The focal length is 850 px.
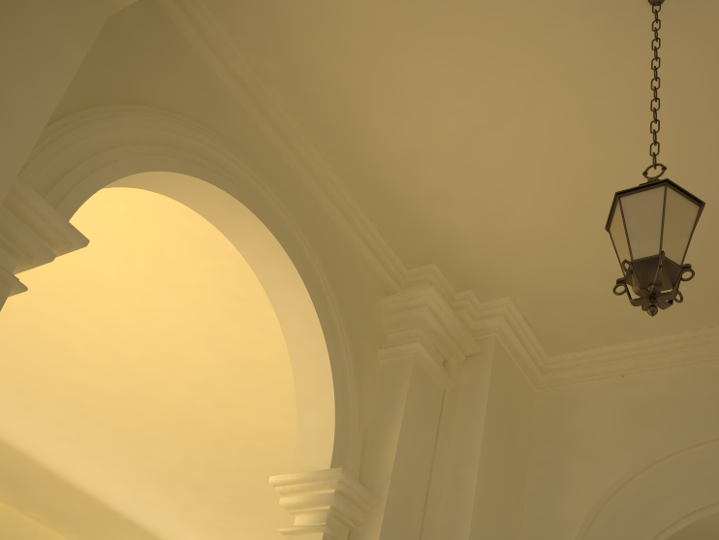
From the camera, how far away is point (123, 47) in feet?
18.6

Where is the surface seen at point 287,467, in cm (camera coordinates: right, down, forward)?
(-103, 279, 1182)

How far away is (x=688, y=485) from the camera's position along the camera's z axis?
7.78m

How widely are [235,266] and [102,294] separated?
1.80 m

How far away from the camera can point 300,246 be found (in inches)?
265

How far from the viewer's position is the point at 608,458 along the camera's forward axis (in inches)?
300

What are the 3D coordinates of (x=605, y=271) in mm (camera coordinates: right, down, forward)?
(2160, 18, 7475)

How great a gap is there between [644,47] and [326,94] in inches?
90.4

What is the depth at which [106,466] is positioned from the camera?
12961 millimetres

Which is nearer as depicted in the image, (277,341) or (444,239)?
(444,239)

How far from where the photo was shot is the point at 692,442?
7.34 meters

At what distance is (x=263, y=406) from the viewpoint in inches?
418

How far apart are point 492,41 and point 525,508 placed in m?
4.18

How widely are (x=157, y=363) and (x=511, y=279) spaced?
4693 mm

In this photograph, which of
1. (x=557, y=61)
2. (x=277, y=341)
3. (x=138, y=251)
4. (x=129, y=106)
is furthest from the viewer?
(x=277, y=341)

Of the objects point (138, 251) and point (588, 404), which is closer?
point (588, 404)

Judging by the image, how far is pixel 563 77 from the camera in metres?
6.14

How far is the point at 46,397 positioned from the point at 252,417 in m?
2.95

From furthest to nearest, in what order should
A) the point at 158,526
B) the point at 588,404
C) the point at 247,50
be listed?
1. the point at 158,526
2. the point at 588,404
3. the point at 247,50

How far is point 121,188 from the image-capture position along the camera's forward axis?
8.07m

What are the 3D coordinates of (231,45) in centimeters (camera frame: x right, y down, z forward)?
(-91, -158, 645)

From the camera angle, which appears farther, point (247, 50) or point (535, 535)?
point (535, 535)

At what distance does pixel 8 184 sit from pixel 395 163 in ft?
11.3
